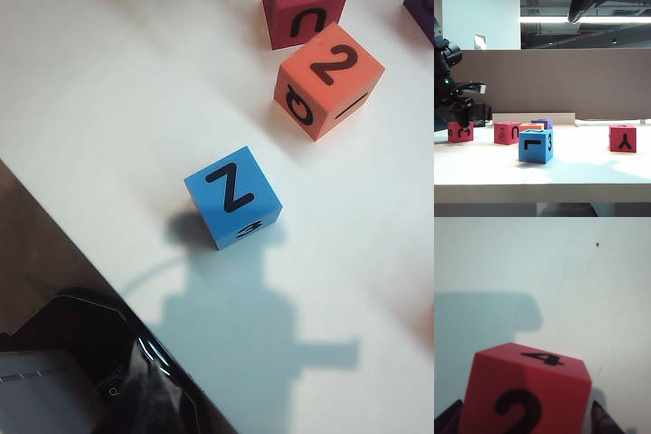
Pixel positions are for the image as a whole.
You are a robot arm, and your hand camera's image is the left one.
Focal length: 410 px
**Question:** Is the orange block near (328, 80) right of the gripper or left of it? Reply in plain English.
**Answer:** To reach the orange block near (328, 80), the hand has to go right.

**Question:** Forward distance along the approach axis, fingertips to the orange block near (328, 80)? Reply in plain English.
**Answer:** The approach depth from the fingertips to the orange block near (328, 80) is about 9.1in.

